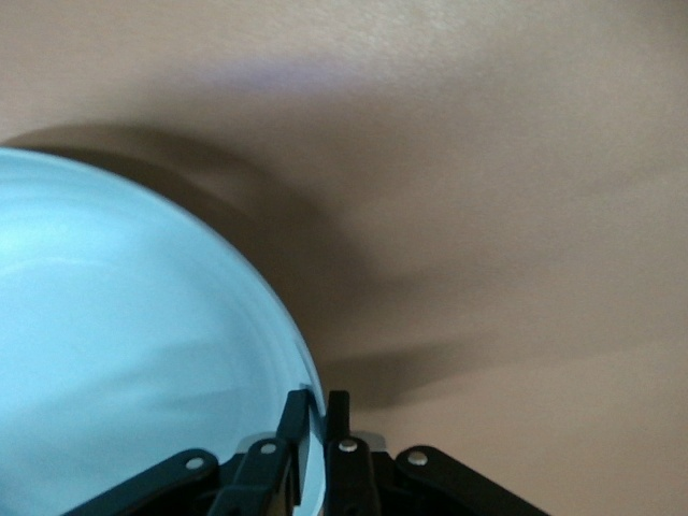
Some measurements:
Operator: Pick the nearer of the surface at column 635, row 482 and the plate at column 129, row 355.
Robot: the plate at column 129, row 355
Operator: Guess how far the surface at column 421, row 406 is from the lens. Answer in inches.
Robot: 7.1 in
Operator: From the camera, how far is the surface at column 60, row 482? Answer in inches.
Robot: 7.2 in
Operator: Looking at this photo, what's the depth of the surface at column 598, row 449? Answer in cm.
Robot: 18.8 cm
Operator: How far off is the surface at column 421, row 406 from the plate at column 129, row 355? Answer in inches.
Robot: 4.9 in
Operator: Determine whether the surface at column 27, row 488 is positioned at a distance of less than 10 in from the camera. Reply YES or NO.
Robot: YES
